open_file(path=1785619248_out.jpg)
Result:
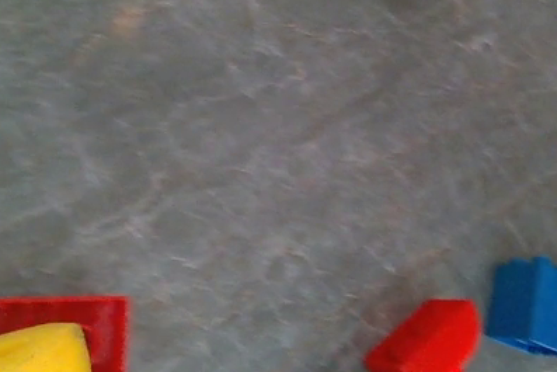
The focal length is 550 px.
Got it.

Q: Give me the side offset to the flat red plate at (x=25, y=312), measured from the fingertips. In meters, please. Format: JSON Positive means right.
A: {"right_m": -0.101}
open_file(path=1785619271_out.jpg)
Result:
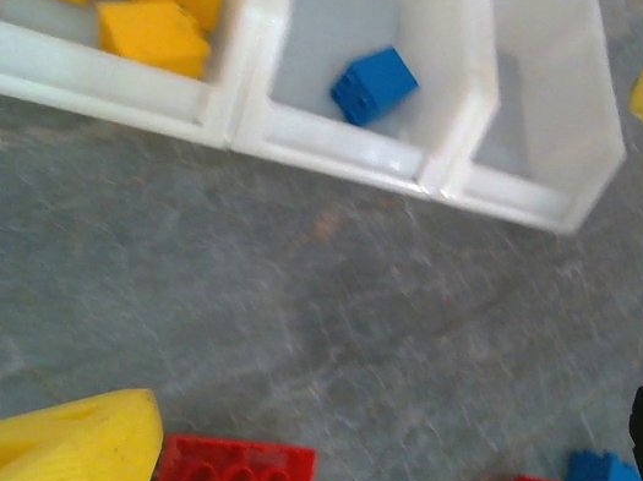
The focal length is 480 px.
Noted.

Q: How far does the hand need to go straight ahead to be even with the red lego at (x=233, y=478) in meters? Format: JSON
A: {"answer_m": 0.068}
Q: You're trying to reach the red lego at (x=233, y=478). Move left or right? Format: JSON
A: {"answer": "left"}
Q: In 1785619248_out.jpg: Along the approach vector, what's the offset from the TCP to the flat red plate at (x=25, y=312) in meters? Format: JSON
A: {"answer_m": 0.070}
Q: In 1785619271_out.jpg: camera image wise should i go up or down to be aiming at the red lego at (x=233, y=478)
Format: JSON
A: {"answer": "down"}
